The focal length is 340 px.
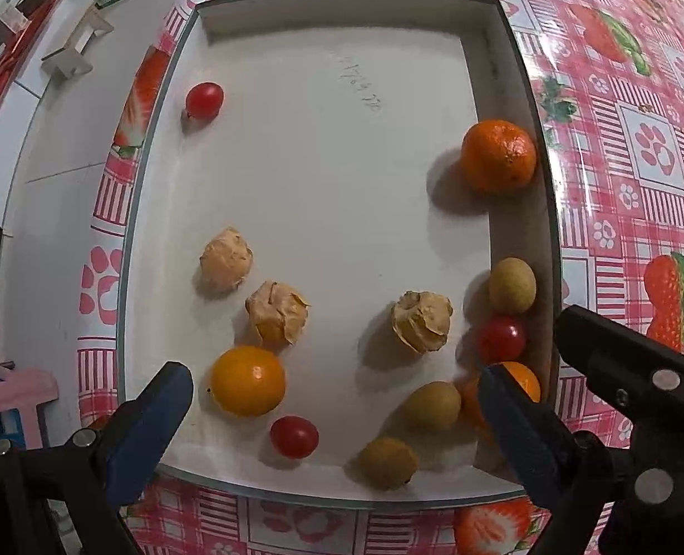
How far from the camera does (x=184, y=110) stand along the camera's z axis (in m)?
0.189

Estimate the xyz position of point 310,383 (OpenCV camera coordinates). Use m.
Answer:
(-0.016, 0.054, 0.168)

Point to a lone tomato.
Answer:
(204, 99)

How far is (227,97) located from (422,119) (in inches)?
4.88

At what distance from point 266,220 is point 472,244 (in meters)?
0.110

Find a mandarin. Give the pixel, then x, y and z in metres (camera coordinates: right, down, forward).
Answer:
[498,157], at (0.074, -0.056, 0.143)

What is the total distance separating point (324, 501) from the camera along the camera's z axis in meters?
0.134

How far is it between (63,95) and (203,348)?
152.6 centimetres

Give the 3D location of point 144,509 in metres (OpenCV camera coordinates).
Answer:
(-0.133, 0.160, 0.166)

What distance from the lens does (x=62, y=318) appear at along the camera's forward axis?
2.593 ft

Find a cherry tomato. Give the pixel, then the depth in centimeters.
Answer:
(294,435), 15.1 centimeters

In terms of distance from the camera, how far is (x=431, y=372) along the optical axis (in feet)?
0.542

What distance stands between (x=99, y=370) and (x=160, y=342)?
0.044 m

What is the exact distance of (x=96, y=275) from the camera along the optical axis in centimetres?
15.8

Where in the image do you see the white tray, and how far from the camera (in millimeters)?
(329, 3), 176 millimeters

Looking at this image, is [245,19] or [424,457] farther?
[245,19]

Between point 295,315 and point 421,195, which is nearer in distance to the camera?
point 295,315

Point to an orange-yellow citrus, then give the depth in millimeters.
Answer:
(247,379), 143 millimeters

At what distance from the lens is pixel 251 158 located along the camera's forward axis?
0.185 m

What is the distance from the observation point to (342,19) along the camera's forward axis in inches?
7.47

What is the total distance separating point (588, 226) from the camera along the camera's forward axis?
0.169m

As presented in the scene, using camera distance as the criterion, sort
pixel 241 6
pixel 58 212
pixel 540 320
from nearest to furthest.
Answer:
pixel 540 320 → pixel 241 6 → pixel 58 212
